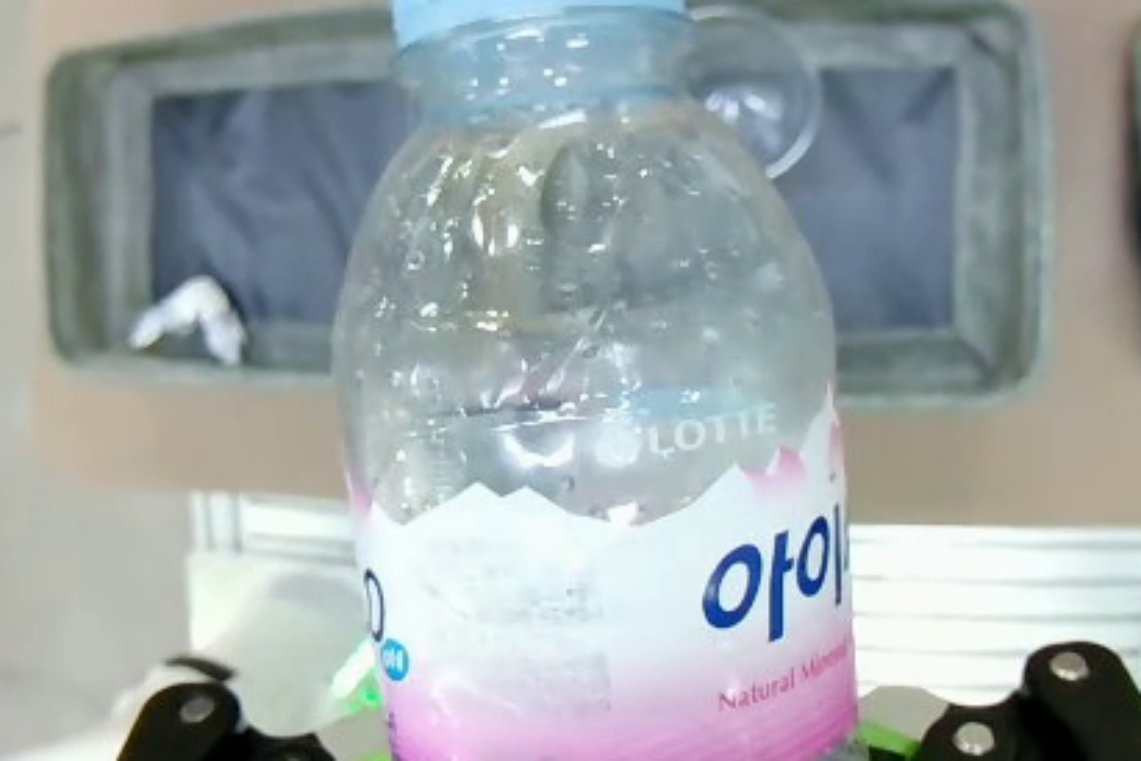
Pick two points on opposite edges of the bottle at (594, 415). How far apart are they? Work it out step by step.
Real size ≈ 5.3 cm
Opposite edges: (349, 433), (831, 398)
Size in pixels = √((831 − 349)² + (433 − 398)²) = 483 px
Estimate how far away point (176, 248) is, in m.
0.681
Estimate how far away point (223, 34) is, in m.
0.599
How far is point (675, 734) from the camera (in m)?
0.097
